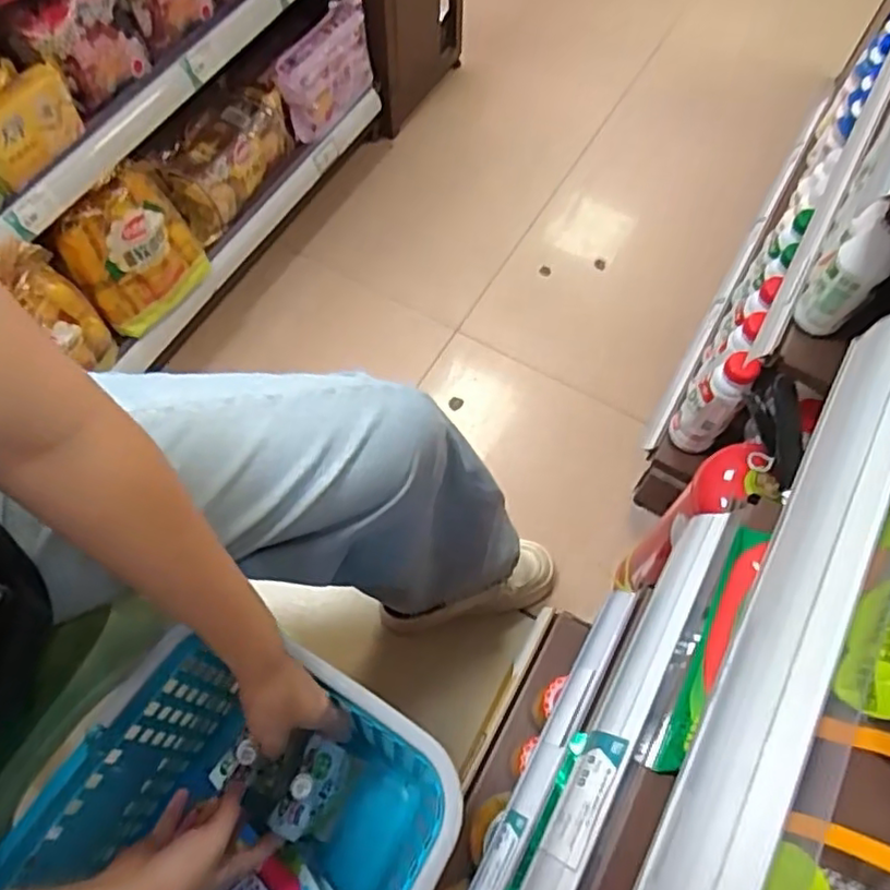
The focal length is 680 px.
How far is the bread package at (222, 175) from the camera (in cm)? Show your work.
Opposite edges: (169, 198), (281, 98)
Physical size ≈ 25.9 cm
Apparent size = √((281 − 169)² + (198 − 98)²) = 150 px
Distance from the camera = focal length × physical size / apparent size = 680 × 25.9 / 150 = 117.4 cm
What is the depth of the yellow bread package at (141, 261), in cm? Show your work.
Opposite edges: (83, 197), (175, 308)
Physical size ≈ 21.1 cm
Apparent size = √((175 − 83)² + (308 − 197)²) = 144 px
Distance from the camera = focal length × physical size / apparent size = 680 × 21.1 / 144 = 99.6 cm
